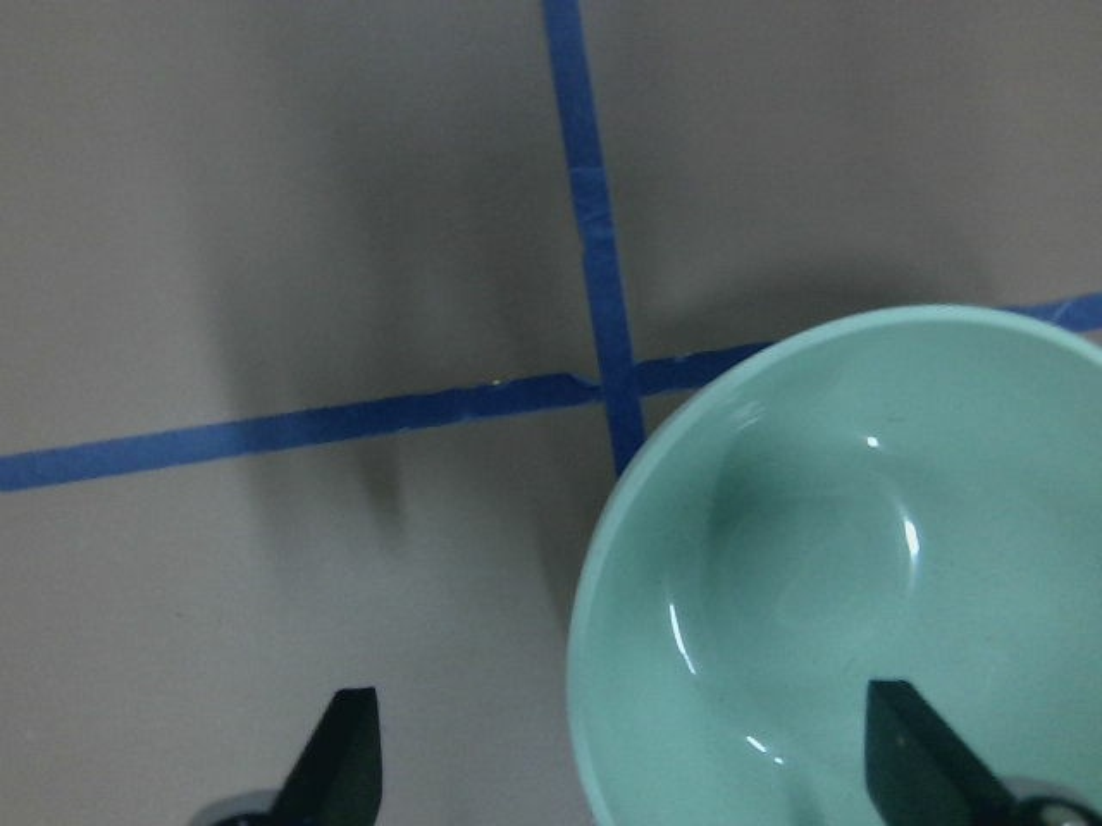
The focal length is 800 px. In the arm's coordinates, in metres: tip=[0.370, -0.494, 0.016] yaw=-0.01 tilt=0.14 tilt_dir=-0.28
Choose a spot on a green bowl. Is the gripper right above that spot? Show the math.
Green bowl: pixel (870, 506)
Going straight down, the gripper lands at: (587, 628)
Gap right in the picture ≈ 0.069 m
Gap up in the picture ≈ 0.029 m
Picture right, in the arm's axes = (cos(yaw), sin(yaw)) = (cos(-0.01), sin(-0.01)) = (1.000, -0.010)
Picture up, in the arm's axes = (-sin(yaw), cos(yaw)) = (0.010, 1.000)
Move = gap right × picture right + gap up × picture up = 0.069 × (1.000, -0.010) + 0.029 × (0.010, 1.000) = (0.069, 0.028) m
Target = tip + move = (0.370, -0.494) + (0.069, 0.028) = (0.439, -0.466) m
Length of the move = √(0.069² + 0.028²) = 0.074 m
Lined up (within 0.02 m)? 0.074 ≥ 0.02, so no
